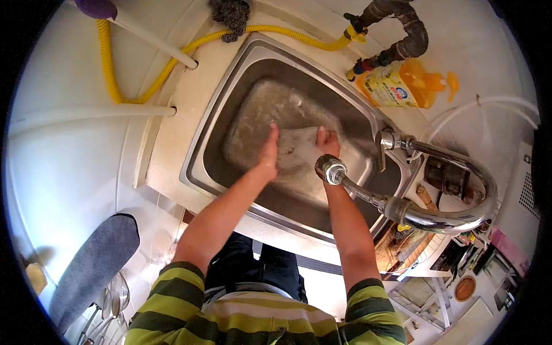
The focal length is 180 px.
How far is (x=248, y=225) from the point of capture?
0.486 meters

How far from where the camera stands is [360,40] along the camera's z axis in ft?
0.612

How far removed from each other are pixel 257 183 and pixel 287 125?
0.970ft

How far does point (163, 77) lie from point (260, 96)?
34.9cm

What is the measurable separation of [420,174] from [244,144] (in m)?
0.663

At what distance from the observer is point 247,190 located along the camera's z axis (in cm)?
37.7

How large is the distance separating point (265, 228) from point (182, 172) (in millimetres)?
281

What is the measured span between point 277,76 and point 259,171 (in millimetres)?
358

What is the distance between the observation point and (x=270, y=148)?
39.9cm

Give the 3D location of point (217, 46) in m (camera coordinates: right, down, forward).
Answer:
(-0.147, -0.303, 0.336)

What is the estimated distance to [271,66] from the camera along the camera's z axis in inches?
20.46

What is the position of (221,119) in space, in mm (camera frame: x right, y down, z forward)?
(-184, -166, 552)

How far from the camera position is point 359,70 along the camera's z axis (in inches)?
10.35

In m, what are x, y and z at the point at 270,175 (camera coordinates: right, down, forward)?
(-0.016, 0.015, 0.416)

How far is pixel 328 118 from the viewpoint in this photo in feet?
1.995

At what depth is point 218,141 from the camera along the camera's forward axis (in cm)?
57.7

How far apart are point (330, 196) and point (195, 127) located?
38.3cm

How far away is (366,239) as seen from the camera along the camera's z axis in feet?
1.117
